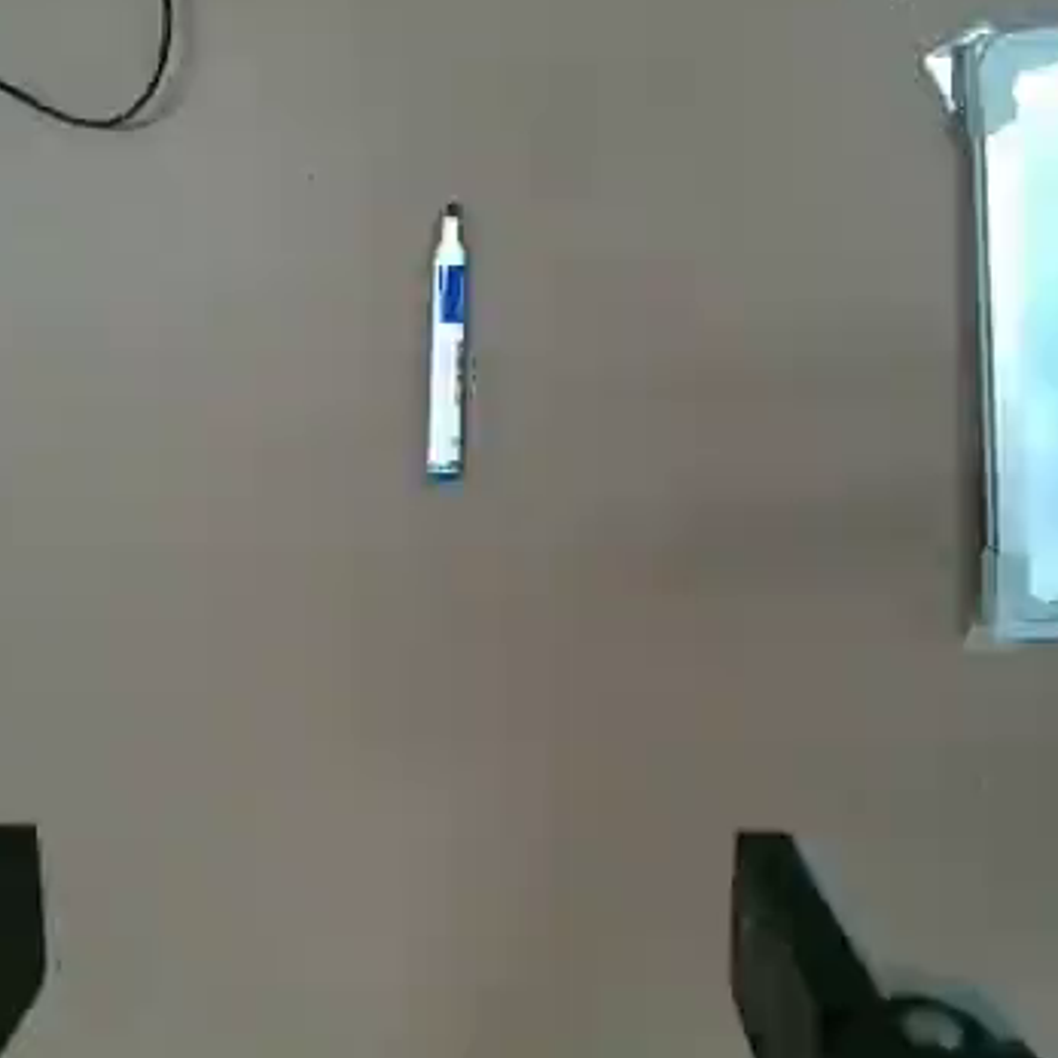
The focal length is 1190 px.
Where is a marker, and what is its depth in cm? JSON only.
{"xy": [449, 346], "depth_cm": 58.7}
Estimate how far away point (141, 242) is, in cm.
59.1
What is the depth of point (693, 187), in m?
0.578
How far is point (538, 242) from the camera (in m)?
0.584
